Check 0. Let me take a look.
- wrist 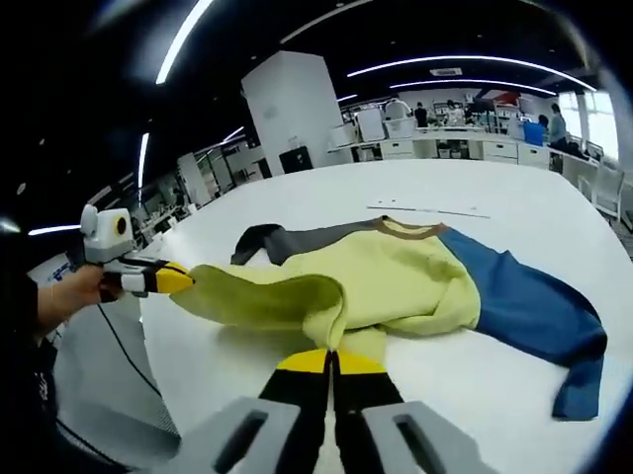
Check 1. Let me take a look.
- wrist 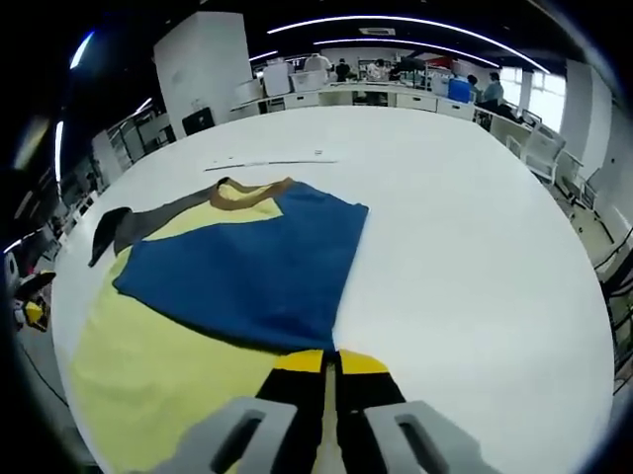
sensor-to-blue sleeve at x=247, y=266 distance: 16.5 cm
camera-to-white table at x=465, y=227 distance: 18.1 cm
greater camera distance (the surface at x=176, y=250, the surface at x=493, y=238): the surface at x=176, y=250
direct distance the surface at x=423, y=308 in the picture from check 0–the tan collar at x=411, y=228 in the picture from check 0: 19.0 cm
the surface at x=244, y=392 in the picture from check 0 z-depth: 17.8 cm
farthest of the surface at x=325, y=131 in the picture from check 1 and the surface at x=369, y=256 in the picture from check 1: the surface at x=325, y=131 in the picture from check 1
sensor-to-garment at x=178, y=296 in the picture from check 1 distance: 15.2 cm
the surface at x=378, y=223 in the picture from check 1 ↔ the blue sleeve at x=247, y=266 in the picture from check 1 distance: 12.7 cm
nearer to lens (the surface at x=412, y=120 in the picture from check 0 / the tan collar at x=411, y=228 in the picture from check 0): the tan collar at x=411, y=228 in the picture from check 0
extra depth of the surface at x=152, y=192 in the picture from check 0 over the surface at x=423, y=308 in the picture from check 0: 389.6 cm
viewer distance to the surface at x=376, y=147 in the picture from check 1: 33.3 cm
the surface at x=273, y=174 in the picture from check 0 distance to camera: 306.9 cm
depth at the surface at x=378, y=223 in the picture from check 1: 19.6 cm
